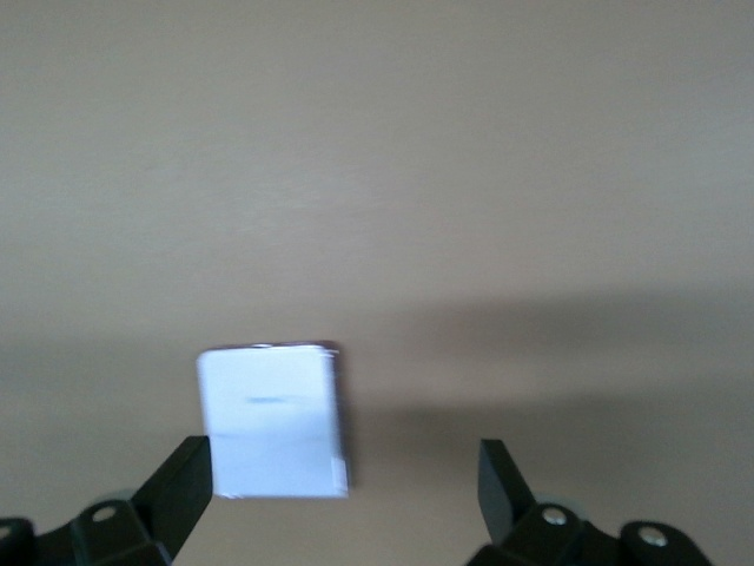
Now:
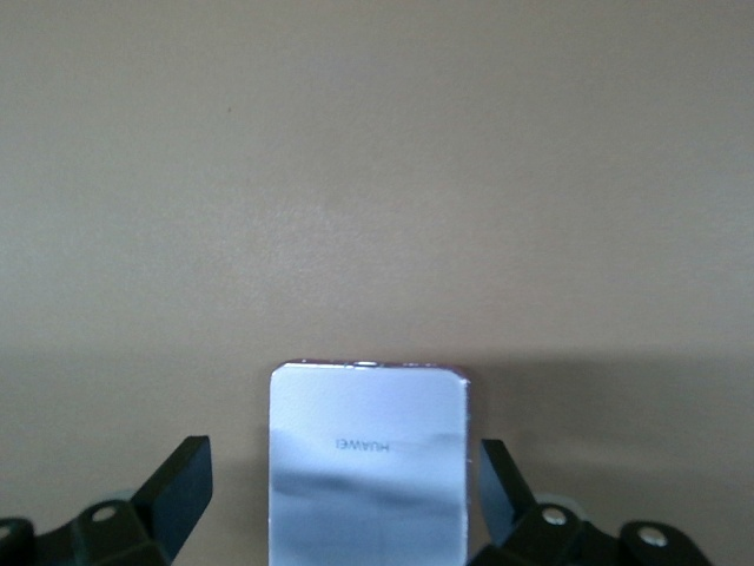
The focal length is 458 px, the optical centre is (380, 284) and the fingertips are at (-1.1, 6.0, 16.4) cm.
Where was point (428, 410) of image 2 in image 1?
[305, 374]
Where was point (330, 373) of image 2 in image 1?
[237, 355]
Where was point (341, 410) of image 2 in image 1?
[247, 379]
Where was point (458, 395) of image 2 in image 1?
[323, 362]
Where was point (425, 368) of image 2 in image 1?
[301, 346]
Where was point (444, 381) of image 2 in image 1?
[314, 353]
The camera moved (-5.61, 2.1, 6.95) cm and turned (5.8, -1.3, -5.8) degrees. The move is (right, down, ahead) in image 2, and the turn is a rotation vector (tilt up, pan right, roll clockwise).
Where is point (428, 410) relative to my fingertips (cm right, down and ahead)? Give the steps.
Match in image 1: (305, 374)
Lens distortion: small
With the camera's turn undone = (305, 374) rotated by (-5.8, 1.3, 5.8) degrees = (303, 415)
Shift in x = 303 - 428 = -125 px
Pixels from centre = 303 - 380 = -77 px
Depth = (focal length * move right - pixels from centre * move ahead) / shift = (458 * (-5.61) - (-77) * 6.95) / (-125) = (-2569.38 - (-535.15)) / (-125) = -2034.23 / (-125) = 16.3 cm
Right of the camera = (x - centre x) * depth / focal length = (428 - 380) * 16.3 / 458 = 1.7 cm
Down from the camera = (y - centre y) * depth / focal length = (410 - 284) * 16.3 / 458 = 4.5 cm
From the fingertips = (right, down, depth) - fingertips = (1.7, 4.5, 16.3) - (-1.1, 6.0, 16.4) = (2.8, -1.5, -0.1) cm
Between the fingers? maybe
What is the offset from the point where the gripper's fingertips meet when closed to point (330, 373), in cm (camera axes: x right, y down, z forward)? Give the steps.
Match in image 1: (237, 355)
Lens distortion: small
With the camera's turn undone = (237, 355) rotated by (-5.8, 1.3, 5.8) degrees = (237, 388)
Shift in x = 237 - 330 = -93 px
Pixels from centre = 237 - 380 = -143 px
Depth = (focal length * move right - pixels from centre * move ahead) / shift = (458 * (-5.61) - (-143) * 6.95) / (-93) = (-2569.38 - (-993.85)) / (-93) = -1575.53 / (-93) = 16.9 cm
Right of the camera = (x - centre x) * depth / focal length = (330 - 380) * 16.9 / 458 = -1.8 cm
Down from the camera = (y - centre y) * depth / focal length = (373 - 284) * 16.9 / 458 = 3.3 cm
From the fingertips = (right, down, depth) - fingertips = (-1.8, 3.3, 16.9) - (-1.1, 6.0, 16.4) = (-0.7, -2.7, 0.5) cm
Between the fingers? no
